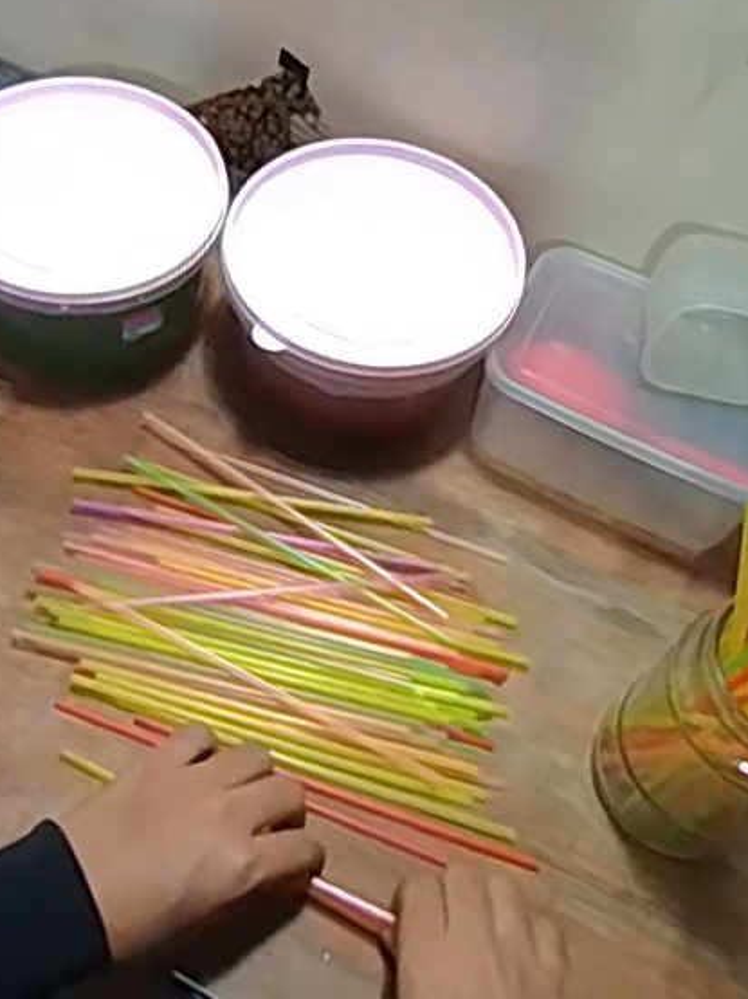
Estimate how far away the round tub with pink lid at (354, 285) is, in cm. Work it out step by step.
Edge pixels: (372, 138), (372, 471)
Physical size ≈ 22.5 cm
Size in pixels = 471 - 138 = 333 px
Focal length ≈ 1100 px
Depth = focal length · physical size / size in pixels = 1100 · 22.5 / 333 = 74.3 cm
